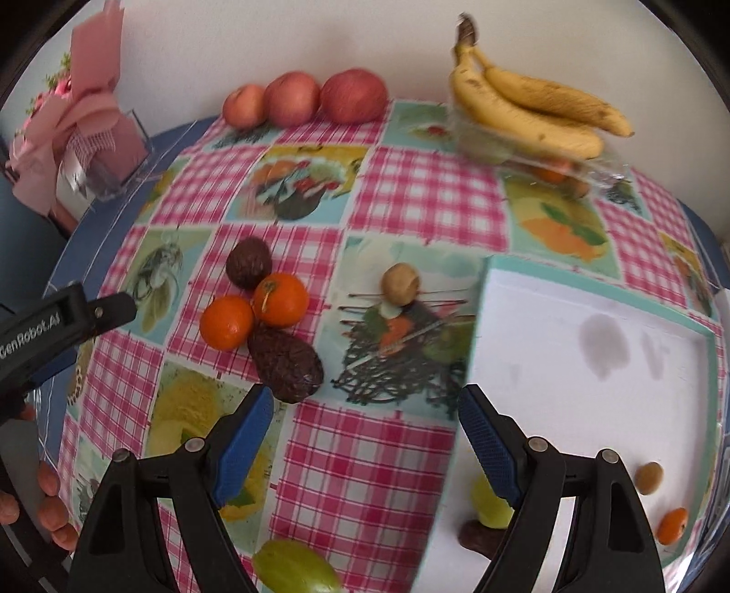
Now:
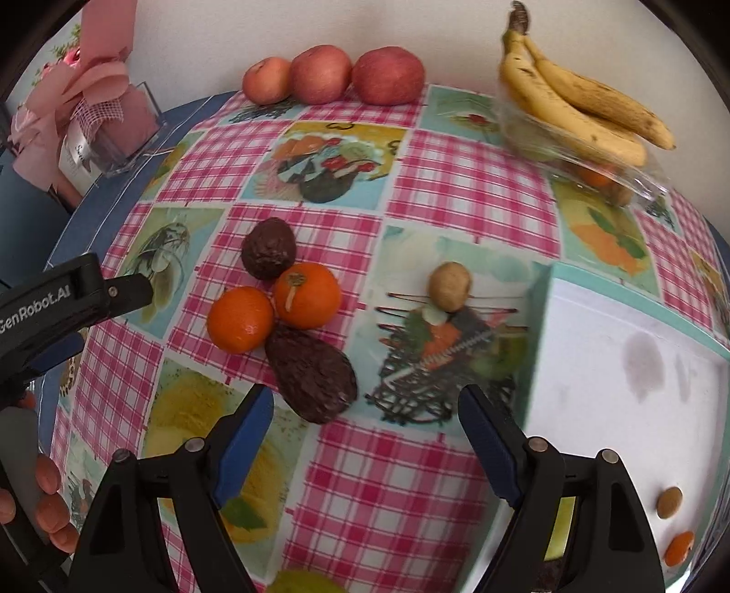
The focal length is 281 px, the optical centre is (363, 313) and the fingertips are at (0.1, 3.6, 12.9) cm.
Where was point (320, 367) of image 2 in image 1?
[289, 355]
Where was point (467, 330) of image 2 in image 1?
[420, 321]
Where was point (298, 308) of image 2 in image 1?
[273, 310]
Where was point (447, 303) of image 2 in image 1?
[398, 298]
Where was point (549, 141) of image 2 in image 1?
[499, 144]
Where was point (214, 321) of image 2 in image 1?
[206, 326]
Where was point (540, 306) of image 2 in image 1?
[480, 295]
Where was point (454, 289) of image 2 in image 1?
[402, 286]
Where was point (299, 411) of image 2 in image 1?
[275, 392]
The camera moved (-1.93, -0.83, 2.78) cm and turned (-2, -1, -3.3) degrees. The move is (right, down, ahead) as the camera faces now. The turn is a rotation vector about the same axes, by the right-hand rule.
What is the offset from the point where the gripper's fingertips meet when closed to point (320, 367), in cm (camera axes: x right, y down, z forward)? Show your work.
Same point in image 1: (289, 355)
Lens distortion: too large to triangulate
Estimated depth ≈ 11.9 cm
Right of the camera = (x - centre x) × depth / focal length = (320 - 363) × 11.9 / 281 = -1.8 cm
Down from the camera = (y - centre y) × depth / focal length = (367 - 313) × 11.9 / 281 = 2.3 cm
Offset = (right, down, depth) - fingertips = (-1.8, 2.3, 11.9) - (0.1, 3.6, 12.9) = (-1.9, -1.3, -1.0) cm
Is that point where the fingertips would close? maybe
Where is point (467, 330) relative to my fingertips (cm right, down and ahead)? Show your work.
Same point in image 1: (420, 321)
Lens distortion: too large to triangulate
Estimated depth ≈ 14.8 cm
Right of the camera ≈ 5.8 cm
Down from the camera ≈ 0.9 cm
Offset = (right, down, depth) - fingertips = (5.8, 0.9, 14.8) - (0.1, 3.6, 12.9) = (5.7, -2.7, 1.9) cm
Is that point where the fingertips would close? no
